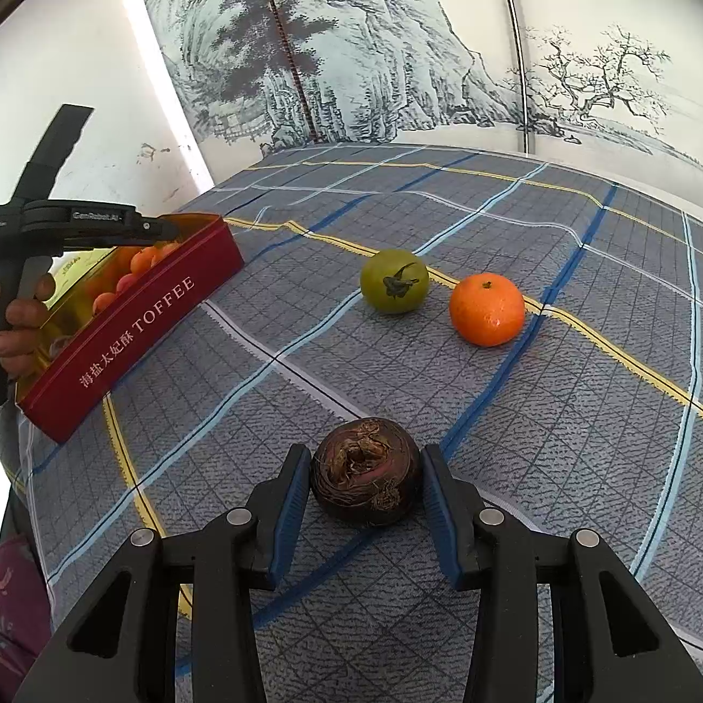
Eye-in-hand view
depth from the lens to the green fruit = 0.17 meters
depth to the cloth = 0.13 meters
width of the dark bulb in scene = 0.04 meters
